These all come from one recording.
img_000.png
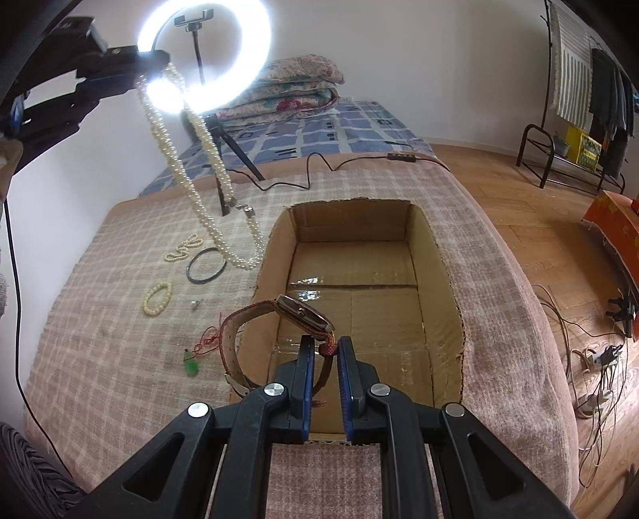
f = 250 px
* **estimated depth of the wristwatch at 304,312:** 12 cm
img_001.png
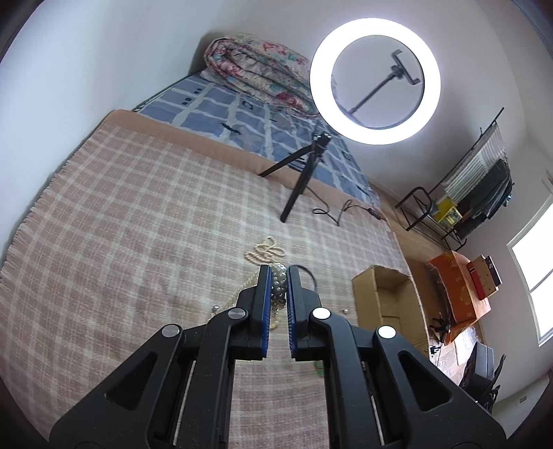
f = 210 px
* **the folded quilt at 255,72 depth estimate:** 88 cm
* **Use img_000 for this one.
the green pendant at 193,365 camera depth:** 24 cm
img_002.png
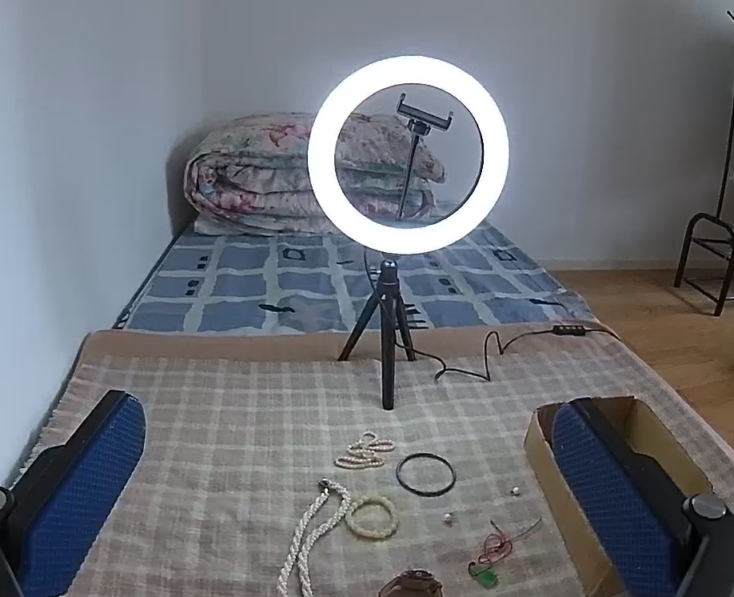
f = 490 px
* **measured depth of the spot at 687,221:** 214 cm
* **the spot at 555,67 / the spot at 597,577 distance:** 192 cm
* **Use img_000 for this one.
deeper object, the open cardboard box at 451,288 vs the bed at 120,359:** the bed
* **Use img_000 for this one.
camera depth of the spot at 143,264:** 37 cm
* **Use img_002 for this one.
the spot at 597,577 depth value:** 38 cm
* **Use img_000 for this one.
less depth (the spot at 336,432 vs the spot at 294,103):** the spot at 336,432
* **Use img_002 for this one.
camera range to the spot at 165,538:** 44 cm
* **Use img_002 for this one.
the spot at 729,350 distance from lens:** 148 cm
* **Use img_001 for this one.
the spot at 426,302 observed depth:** 119 cm
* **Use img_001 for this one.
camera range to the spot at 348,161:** 105 cm
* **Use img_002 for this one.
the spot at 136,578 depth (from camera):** 38 cm
